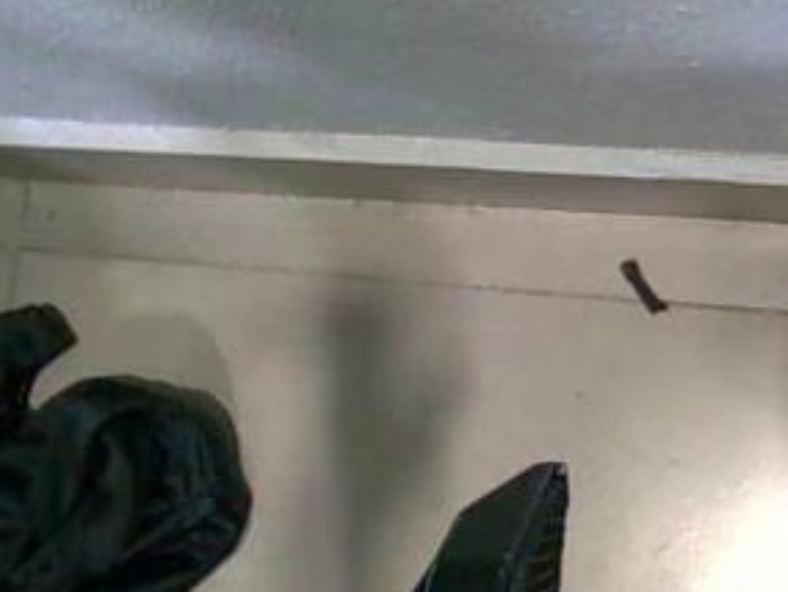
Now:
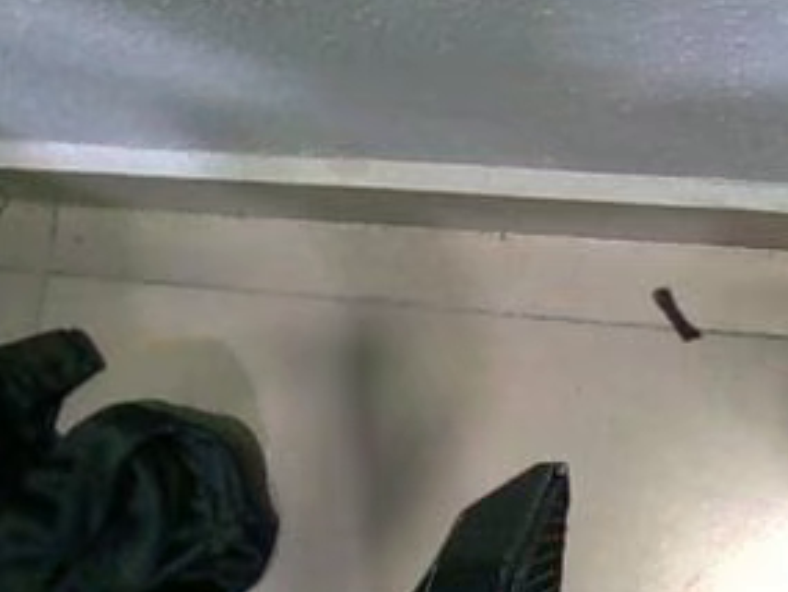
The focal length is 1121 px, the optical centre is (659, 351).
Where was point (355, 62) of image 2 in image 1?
[306, 34]
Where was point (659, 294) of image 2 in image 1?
[626, 266]
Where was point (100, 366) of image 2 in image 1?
[72, 341]
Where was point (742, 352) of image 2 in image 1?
[707, 324]
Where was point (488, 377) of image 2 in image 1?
[456, 350]
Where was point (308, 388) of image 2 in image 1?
[279, 362]
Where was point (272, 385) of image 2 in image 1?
[244, 359]
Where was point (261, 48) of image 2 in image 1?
[212, 20]
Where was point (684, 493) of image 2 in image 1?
[651, 464]
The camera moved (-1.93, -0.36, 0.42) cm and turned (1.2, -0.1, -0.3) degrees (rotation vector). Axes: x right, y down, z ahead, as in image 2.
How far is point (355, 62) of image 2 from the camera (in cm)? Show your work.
Same point in image 1: (306, 34)
Lens distortion: small
Without the rotation = (306, 34) rotated by (-1.2, 0.1, 0.3) degrees = (312, 58)
Disparity in x = 312 - 355 = -43 px
Pixels from centre = 312 - 659 = -347 px
Depth = (focal length * move right - pixels from centre * move ahead) / disparity = (1121 * (-1.93) - (-347) * 0.42) / (-43) = (-2163.53 - (-145.74)) / (-43) = -2017.79 / (-43) = 46.9 cm
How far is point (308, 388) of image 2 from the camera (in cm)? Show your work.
Same point in image 1: (279, 362)
Lens distortion: small
Without the rotation = (279, 362) rotated by (-1.2, 0.1, 0.3) degrees = (281, 383)
Disparity in x = 281 - 308 = -27 px
Pixels from centre = 281 - 659 = -378 px
Depth = (focal length * move right - pixels from centre * move ahead) / disparity = (1121 * (-1.93) - (-378) * 0.42) / (-27) = (-2163.53 - (-158.76)) / (-27) = -2004.77 / (-27) = 74.3 cm
